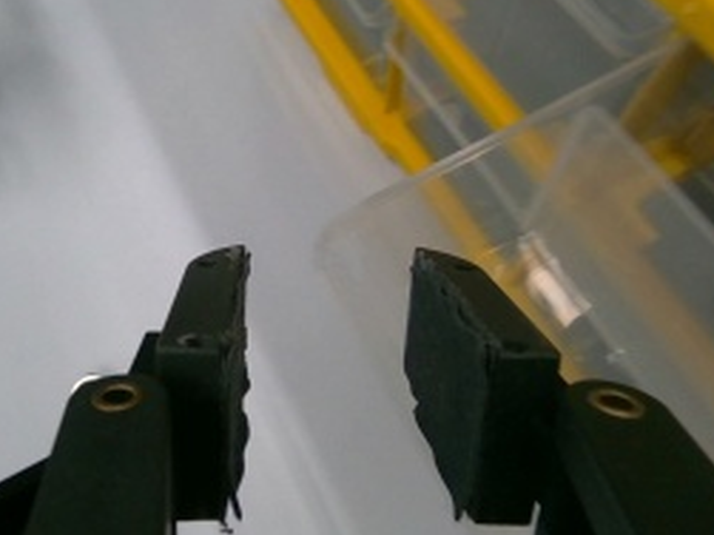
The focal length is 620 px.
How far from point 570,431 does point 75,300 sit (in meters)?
0.33

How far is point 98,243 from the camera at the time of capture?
35.8cm

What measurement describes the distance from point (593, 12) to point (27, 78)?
1.248ft

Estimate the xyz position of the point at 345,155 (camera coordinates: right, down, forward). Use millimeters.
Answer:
(-8, -69, 383)

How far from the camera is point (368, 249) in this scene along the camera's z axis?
0.491ft

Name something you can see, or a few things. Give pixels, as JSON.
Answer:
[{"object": "clear drawer", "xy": [630, 322]}]

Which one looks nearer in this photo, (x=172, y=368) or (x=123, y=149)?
(x=172, y=368)

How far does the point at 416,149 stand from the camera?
35.7 centimetres

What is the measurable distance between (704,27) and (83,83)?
0.37m

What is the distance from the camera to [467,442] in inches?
3.22

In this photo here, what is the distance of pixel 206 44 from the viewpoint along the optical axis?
41.7 centimetres

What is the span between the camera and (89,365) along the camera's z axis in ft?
1.08

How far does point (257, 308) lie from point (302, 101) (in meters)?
0.14

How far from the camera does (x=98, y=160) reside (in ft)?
1.25

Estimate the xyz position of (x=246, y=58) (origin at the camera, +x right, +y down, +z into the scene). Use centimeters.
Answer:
(-7.6, -14.3, 41.2)

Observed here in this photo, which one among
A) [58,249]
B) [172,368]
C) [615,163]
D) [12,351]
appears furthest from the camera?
[58,249]

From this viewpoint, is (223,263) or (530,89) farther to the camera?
(530,89)

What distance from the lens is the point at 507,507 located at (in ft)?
0.27
